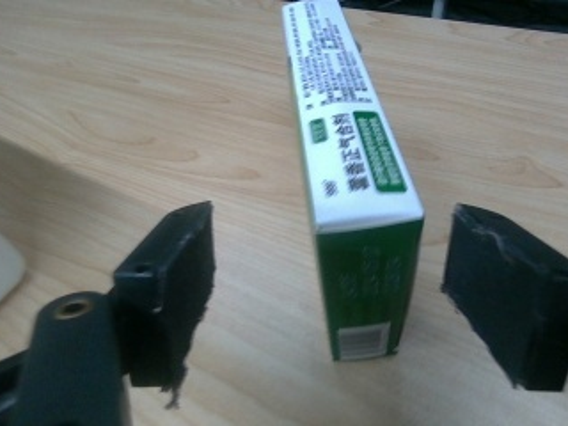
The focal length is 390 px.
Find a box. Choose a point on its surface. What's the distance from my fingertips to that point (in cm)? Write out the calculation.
Where the fingertips would meet: pixel (322, 242), depth: about 11.2 cm
Box: pixel (364, 203), depth: about 9.7 cm
Forward = object depth - fingertip depth = 9.7 - 11.2 = -1.5 cm
Right of the fingertips: about 0.9 cm
Down from the fingertips: about -1.1 cm
Straight-line distance = sqrt(forward^2 + right^2 + down^2) = sqrt((-1.5)^2 + 0.9^2 + (-1.1)^2) = 2.1 cm
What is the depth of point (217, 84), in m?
0.32
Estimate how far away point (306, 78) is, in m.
0.14
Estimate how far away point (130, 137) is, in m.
0.28
